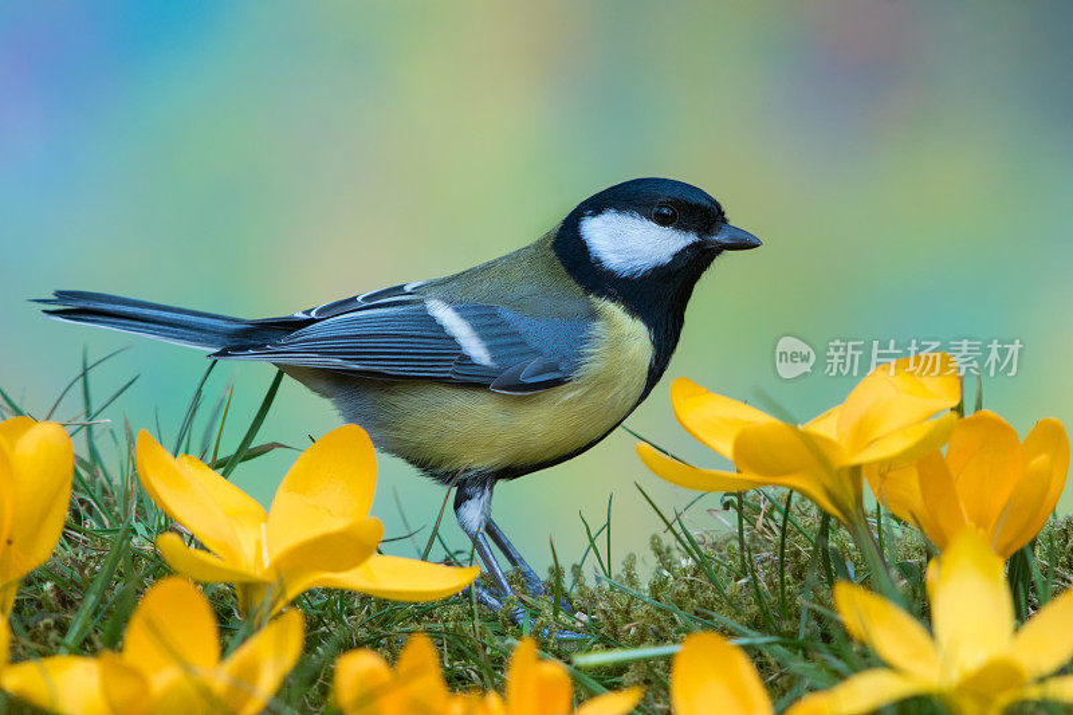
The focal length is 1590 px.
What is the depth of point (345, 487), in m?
0.295
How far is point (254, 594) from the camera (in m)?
0.285
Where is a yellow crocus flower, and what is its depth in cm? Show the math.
Pixel: (289, 527)
Opposite edges: (149, 495), (476, 570)
Size in pixels = sqrt((476 - 149)**2 + (570 - 495)**2) = 335 px
True size ~ 6.0 cm
Distance from the camera = focal length * true size / size in pixels = 1590 * 6.0 / 335 = 28.5 cm
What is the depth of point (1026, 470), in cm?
28.7
